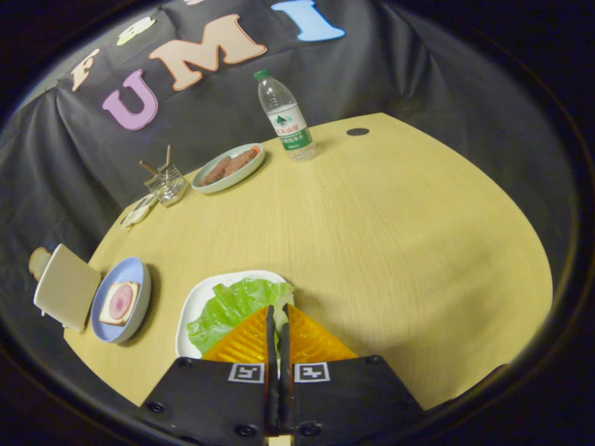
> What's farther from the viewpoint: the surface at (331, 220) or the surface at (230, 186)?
The surface at (230, 186).
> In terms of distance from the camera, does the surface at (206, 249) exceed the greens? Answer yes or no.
Yes.
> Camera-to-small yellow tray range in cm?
Not in the image.
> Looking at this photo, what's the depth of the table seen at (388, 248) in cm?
20.8 cm.
